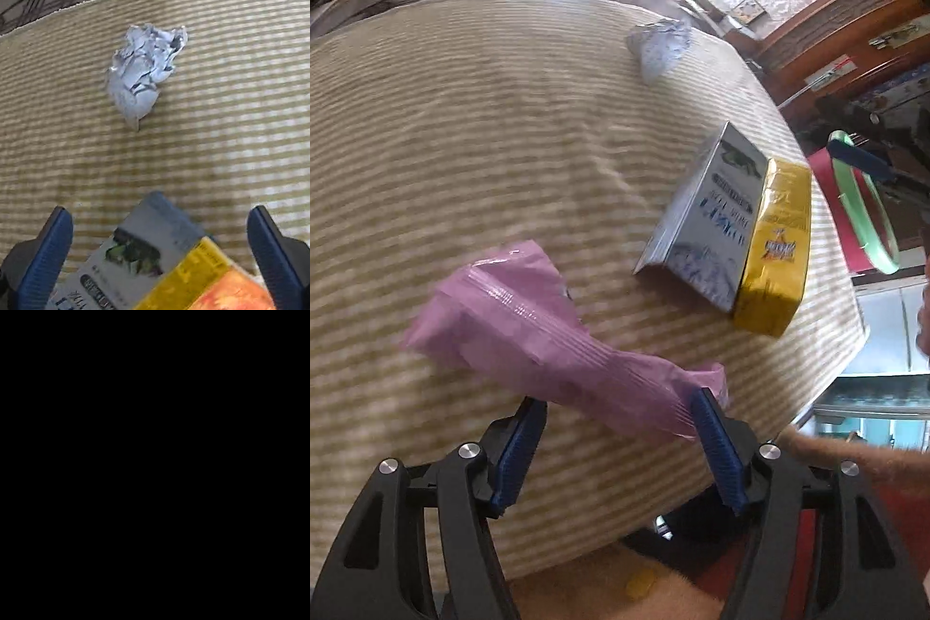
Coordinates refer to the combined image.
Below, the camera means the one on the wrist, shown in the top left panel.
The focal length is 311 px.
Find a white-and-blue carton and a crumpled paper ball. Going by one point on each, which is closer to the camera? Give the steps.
White-and-blue carton: pixel (112, 269), depth ≈ 17.8 cm
Crumpled paper ball: pixel (145, 70), depth ≈ 23.7 cm
Depths: 17.8 < 23.7
Closer: white-and-blue carton
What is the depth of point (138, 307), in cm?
15.4
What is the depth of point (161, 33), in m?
0.247
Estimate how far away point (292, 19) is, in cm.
26.3
